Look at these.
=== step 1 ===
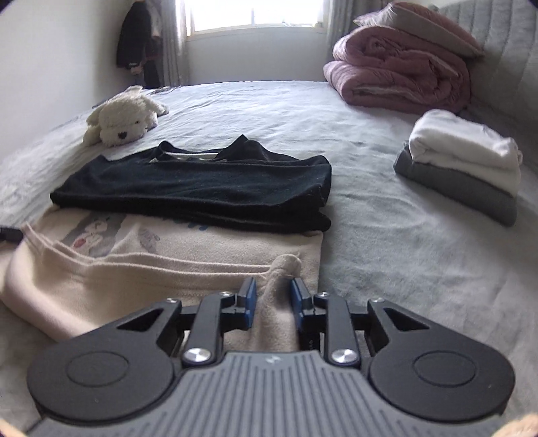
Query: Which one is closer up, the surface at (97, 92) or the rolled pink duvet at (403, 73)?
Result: rolled pink duvet at (403, 73)
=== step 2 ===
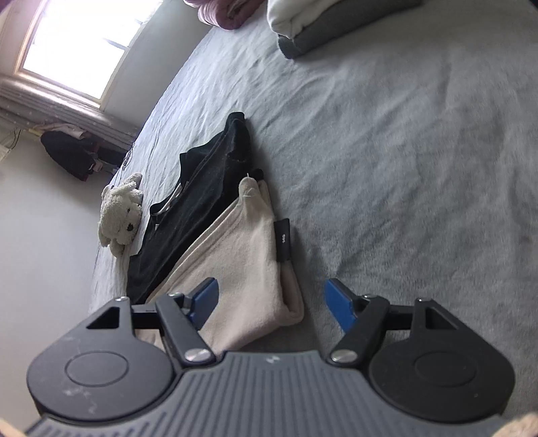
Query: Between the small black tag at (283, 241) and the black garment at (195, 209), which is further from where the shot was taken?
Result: black garment
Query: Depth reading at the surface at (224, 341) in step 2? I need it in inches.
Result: 7.9
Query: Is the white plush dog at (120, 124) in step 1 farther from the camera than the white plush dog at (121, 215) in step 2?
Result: nope
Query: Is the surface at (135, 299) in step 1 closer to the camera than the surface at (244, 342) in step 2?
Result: yep
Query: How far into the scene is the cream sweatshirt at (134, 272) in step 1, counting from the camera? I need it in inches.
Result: 6.4
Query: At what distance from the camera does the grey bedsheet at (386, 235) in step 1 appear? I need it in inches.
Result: 8.8
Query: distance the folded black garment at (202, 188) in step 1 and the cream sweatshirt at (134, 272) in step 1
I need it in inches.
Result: 5.0
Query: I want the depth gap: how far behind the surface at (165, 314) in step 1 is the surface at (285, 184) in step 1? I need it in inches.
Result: 7.8
